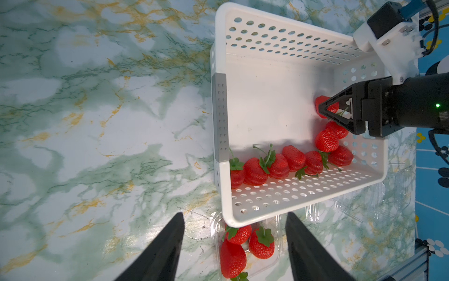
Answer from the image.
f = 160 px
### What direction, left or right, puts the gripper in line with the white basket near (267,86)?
right

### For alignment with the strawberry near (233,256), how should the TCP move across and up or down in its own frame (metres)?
right: 0.002 metres / down: 0.161 metres

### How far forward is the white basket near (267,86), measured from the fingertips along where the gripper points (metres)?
0.210 metres

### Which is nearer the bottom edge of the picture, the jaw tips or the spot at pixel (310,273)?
the spot at pixel (310,273)

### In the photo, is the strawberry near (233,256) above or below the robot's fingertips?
below

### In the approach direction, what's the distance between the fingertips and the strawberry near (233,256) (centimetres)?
6.4 centimetres

